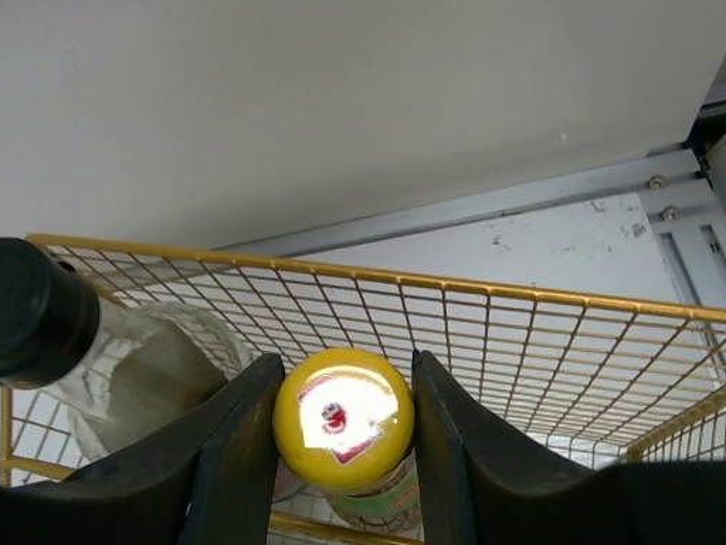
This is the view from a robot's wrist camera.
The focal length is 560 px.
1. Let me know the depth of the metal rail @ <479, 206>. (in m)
Roughly 0.453 meters from the viewpoint.
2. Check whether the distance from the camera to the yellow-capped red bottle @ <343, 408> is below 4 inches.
no
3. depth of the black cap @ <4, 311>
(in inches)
It's about 4.7 inches away.
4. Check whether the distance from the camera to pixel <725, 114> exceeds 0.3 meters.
yes
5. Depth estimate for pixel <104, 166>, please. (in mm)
Its depth is about 387 millimeters.
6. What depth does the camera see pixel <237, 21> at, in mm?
307 millimeters, roughly.
